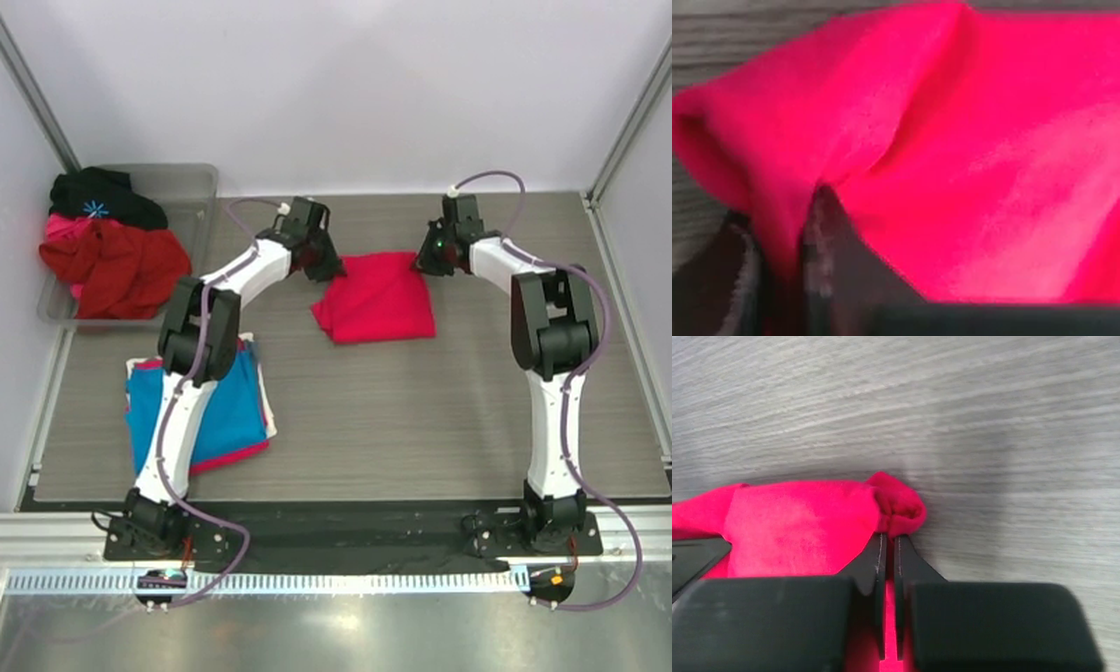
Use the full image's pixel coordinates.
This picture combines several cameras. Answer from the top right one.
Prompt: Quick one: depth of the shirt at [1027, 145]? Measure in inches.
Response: Its depth is about 6.8 in.

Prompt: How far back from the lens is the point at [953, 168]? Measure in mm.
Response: 163 mm from the camera.

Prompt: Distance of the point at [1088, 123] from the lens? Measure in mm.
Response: 185 mm from the camera.

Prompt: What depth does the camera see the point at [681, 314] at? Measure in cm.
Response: I'd estimate 7.7 cm.

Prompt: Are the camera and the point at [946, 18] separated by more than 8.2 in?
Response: no

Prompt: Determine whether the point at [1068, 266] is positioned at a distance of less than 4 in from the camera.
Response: no

